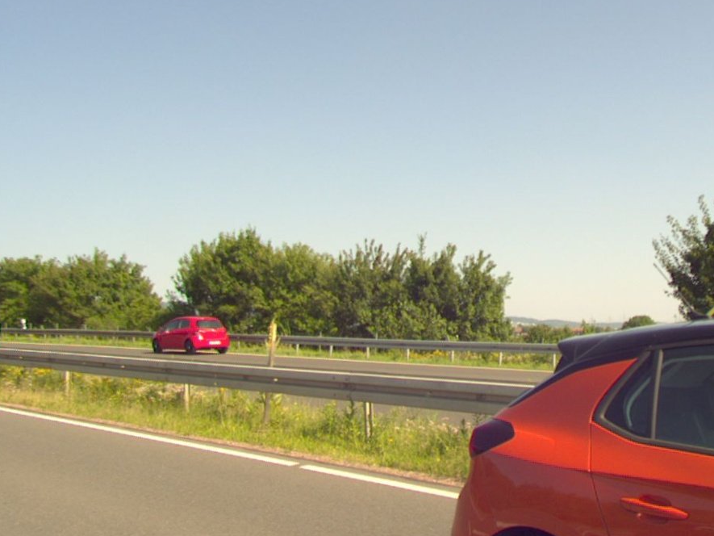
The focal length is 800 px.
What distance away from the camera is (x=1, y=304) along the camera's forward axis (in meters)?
62.4

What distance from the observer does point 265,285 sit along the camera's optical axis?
40867 mm

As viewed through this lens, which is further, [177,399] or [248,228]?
[248,228]

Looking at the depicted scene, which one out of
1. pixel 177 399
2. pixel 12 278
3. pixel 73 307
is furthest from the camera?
pixel 12 278

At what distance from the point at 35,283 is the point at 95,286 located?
555 centimetres

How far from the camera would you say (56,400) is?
14.1m

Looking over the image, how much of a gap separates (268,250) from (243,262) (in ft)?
5.78

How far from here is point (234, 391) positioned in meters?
10.8

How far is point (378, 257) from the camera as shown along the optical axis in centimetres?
3670

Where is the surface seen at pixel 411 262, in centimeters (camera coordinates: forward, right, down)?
(3598, 250, -21)

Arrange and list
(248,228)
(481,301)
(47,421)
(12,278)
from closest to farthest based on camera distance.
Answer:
(47,421) < (481,301) < (248,228) < (12,278)

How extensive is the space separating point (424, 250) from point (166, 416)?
24.1 metres

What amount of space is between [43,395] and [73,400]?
497 mm

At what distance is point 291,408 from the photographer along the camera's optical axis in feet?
39.8

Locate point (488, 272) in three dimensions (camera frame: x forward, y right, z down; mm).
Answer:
(35479, 5889, 197)

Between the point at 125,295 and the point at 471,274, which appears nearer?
the point at 471,274

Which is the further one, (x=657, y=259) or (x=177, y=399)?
(x=657, y=259)

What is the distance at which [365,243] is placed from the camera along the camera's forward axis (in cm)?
3780

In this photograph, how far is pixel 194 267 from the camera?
44.8m

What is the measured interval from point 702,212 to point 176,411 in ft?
62.4

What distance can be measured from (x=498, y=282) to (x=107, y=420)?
2538 cm

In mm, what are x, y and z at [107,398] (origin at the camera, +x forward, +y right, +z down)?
(13098, -3866, 2003)

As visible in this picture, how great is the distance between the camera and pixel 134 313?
1952 inches
